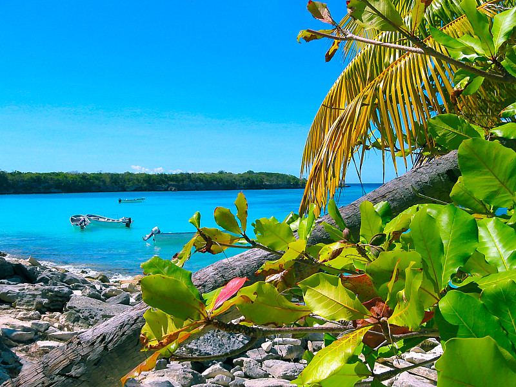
Q1. What's the range from the camera to the green leaf near (428, 245)? Report lengths in cm. Number only.
A1. 104

Q2. Camera-to-red leaf near (229, 290) range? Report lengths in cm. Number only.
A2. 116

